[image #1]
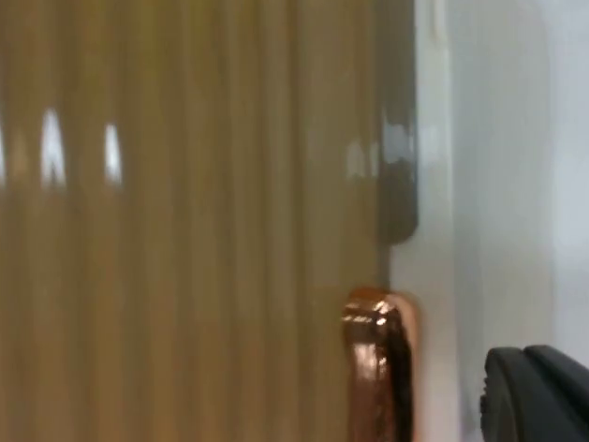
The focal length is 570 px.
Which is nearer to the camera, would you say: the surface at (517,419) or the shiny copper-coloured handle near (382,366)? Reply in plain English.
Between the surface at (517,419) and the shiny copper-coloured handle near (382,366), the one closer to the camera is the surface at (517,419).
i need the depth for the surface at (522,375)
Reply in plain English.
The range from the camera to the surface at (522,375) is 102 mm.
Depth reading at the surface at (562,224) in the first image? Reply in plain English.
The range from the camera to the surface at (562,224) in the first image is 229 mm.
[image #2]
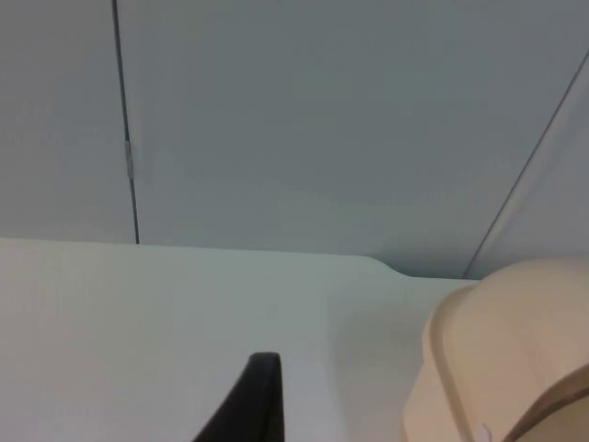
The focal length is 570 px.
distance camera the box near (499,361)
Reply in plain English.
The distance from the camera to the box near (499,361) is 382 mm.
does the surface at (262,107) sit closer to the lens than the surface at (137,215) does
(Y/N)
Y
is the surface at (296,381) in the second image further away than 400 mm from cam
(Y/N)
Y
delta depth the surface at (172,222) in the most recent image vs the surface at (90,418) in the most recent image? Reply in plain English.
With the surface at (90,418) in the most recent image set to zero depth, the surface at (172,222) in the most recent image sits at 132 mm.
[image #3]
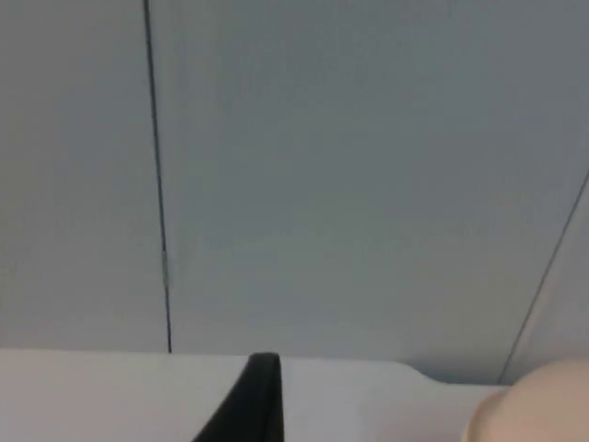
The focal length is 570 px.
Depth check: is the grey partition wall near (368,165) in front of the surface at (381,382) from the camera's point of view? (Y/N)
Y
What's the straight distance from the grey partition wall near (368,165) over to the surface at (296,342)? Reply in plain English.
distance from the grey partition wall near (368,165) to the surface at (296,342) is roughly 239 mm
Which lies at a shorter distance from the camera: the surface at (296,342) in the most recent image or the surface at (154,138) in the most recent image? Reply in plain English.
Looking at the surface at (296,342) in the most recent image and the surface at (154,138) in the most recent image, what sits nearer the lens is the surface at (154,138) in the most recent image.
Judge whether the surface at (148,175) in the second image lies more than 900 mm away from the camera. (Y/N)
N
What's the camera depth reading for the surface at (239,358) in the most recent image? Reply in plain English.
Looking through the camera, the surface at (239,358) in the most recent image is about 665 mm away.
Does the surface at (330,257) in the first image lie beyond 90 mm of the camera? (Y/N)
Y
